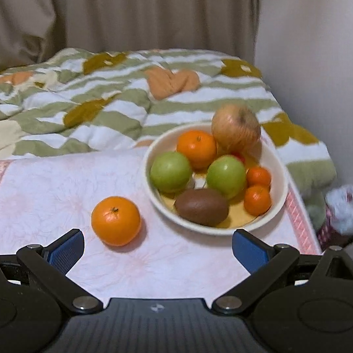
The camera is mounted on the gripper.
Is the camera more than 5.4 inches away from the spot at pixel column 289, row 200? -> yes
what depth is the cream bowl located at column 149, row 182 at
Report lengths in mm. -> 310 millimeters
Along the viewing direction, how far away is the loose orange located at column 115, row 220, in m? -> 0.257 meters
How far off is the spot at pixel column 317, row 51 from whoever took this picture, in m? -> 0.716 meters
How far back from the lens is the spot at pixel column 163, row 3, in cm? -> 109.5 centimeters
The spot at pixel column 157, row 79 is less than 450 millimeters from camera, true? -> no
